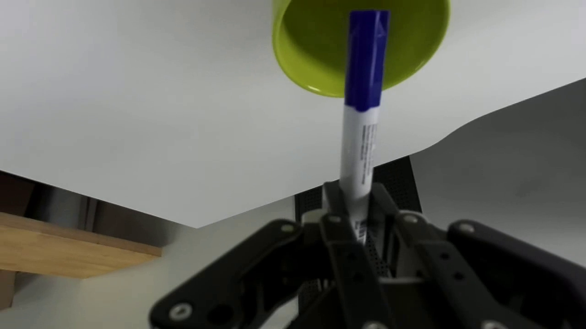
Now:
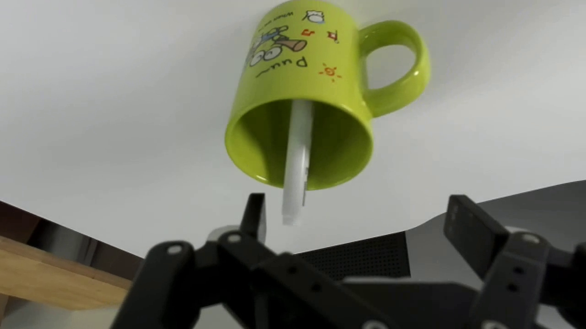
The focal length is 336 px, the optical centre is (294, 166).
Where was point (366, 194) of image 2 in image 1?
[384, 113]
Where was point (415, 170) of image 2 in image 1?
[439, 77]
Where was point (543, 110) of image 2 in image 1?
out of view
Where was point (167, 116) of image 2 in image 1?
[158, 34]
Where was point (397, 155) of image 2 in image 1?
hidden
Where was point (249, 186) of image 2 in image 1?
[256, 117]
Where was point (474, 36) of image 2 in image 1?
out of view
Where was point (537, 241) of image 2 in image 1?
on the gripper
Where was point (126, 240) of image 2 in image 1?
[128, 196]
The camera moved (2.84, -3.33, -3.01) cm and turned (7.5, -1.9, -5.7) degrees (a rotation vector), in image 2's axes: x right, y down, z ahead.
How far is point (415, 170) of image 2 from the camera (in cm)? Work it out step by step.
Match in image 1: (439, 77)
Lens distortion: small
Without the rotation = (439, 77) rotated by (-7.5, 1.9, 5.7) degrees = (455, 137)
Parallax in x = 455 − 415 = 40 px
Pixels from centre = 455 − 294 = 161 px
Depth = (focal length × move right − pixels from centre × move ahead) / parallax = (336 × 2.84 − 161 × (-3.01)) / 40 = (954.24 − (-484.61)) / 40 = 1438.85 / 40 = 36.0 cm
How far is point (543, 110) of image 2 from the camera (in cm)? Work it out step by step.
Match in image 1: out of view, so can't triangulate
Depth by eye ≈ 28.4 cm
